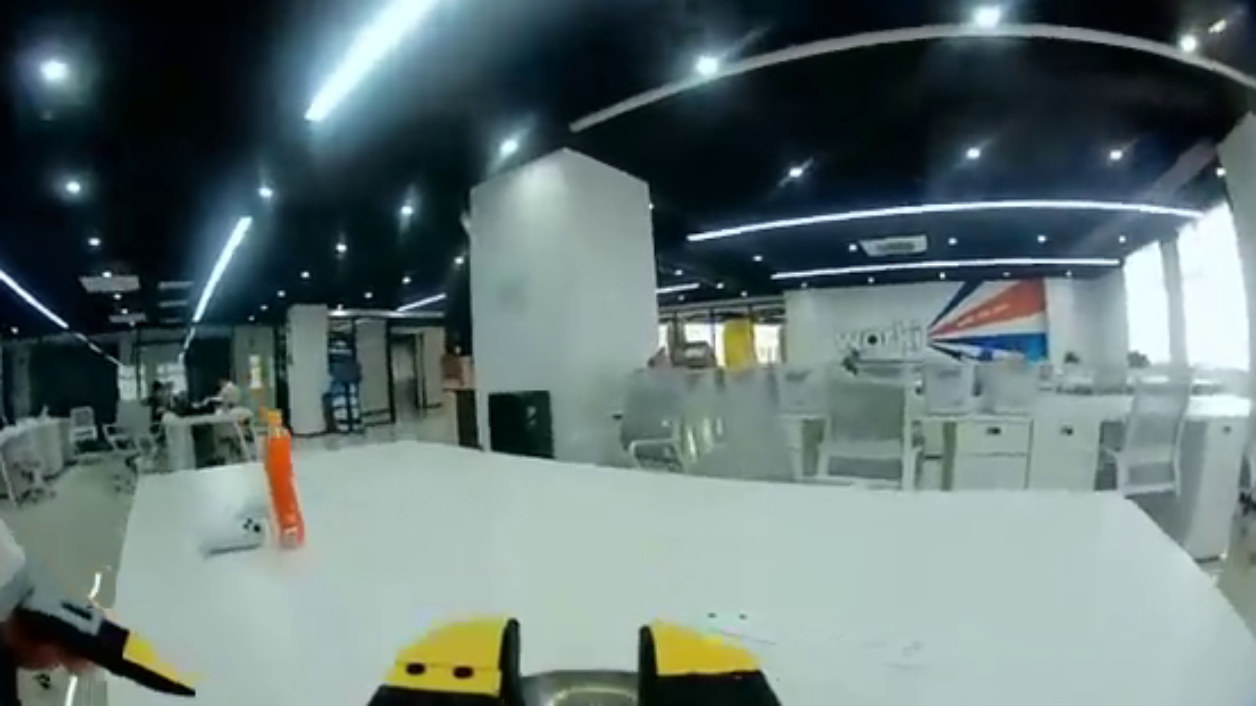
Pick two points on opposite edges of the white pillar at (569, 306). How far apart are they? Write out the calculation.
Actual size ≈ 139.3 cm
Edges: (473, 306), (655, 306)
Apparent size = 655 − 473 = 182 px
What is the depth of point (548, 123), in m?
2.98
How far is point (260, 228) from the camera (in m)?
3.79
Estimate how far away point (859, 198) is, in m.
4.03
